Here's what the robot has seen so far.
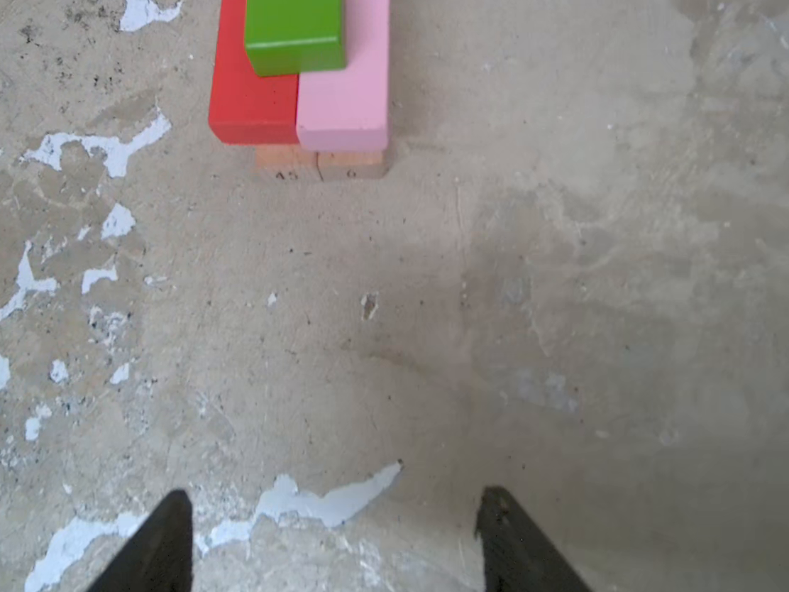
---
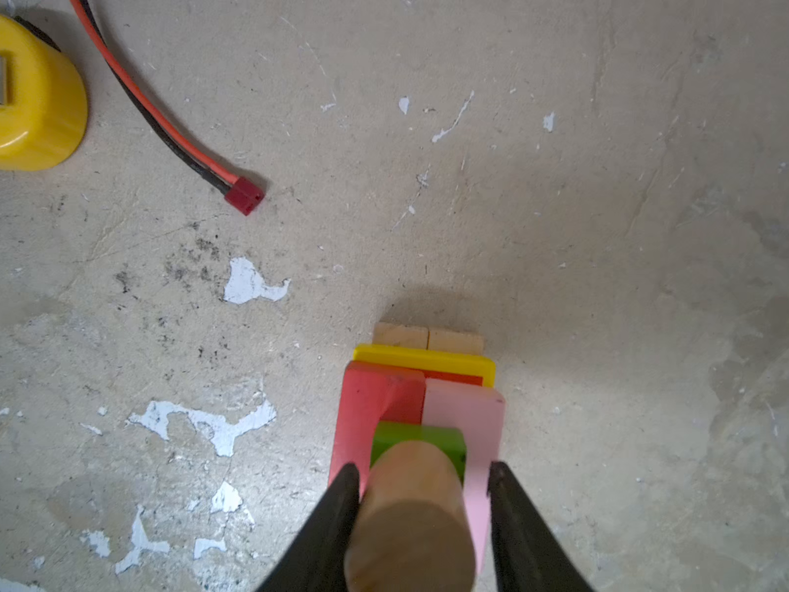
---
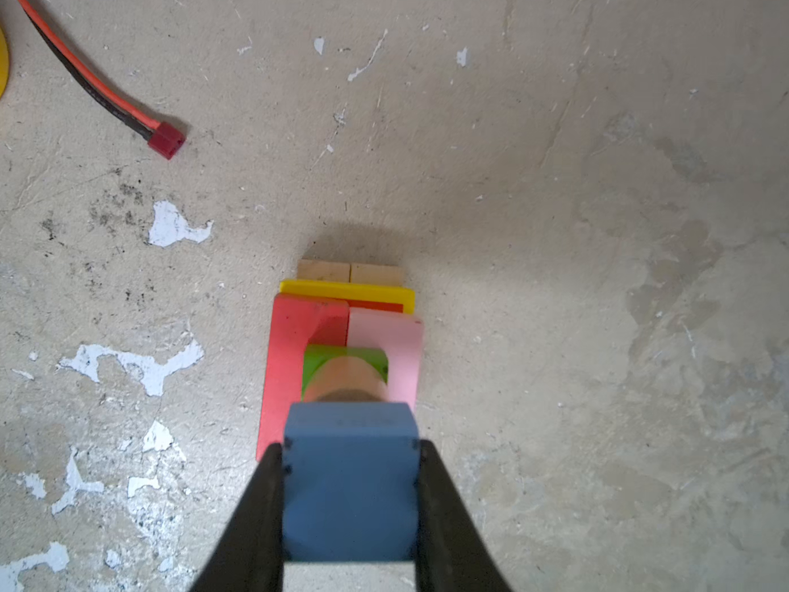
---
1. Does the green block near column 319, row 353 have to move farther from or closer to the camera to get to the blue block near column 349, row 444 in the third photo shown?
Closer.
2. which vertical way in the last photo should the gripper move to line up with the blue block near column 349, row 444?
Up.
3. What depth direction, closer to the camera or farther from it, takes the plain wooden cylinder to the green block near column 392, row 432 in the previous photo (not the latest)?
Farther.
